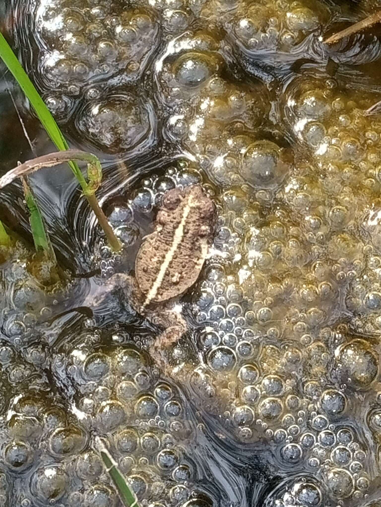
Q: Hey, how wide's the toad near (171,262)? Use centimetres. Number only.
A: 1.0
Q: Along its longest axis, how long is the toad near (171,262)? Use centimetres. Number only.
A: 2.8
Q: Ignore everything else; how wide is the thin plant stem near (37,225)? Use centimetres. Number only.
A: 0.2
